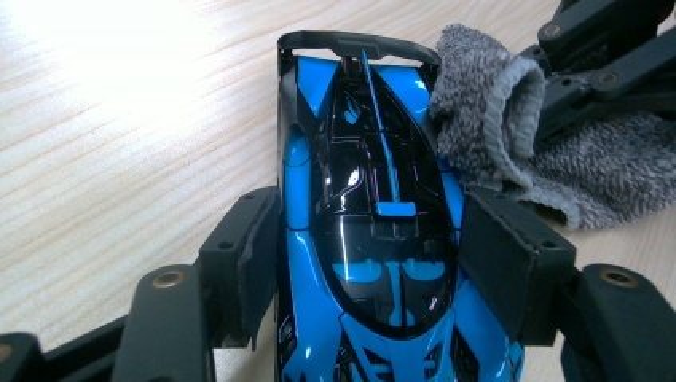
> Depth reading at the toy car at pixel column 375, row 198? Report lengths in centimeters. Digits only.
8.9
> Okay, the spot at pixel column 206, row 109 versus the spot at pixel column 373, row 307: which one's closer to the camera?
spot at pixel column 373, row 307
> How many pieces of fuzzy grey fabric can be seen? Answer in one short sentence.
There is one piece of fuzzy grey fabric.
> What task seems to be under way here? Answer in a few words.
Wiping a toy car with a cloth
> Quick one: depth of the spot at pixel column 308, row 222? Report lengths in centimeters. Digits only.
8.9
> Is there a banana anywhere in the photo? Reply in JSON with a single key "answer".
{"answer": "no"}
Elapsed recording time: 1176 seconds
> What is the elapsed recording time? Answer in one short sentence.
The elapsed recording time is 1176 seconds.
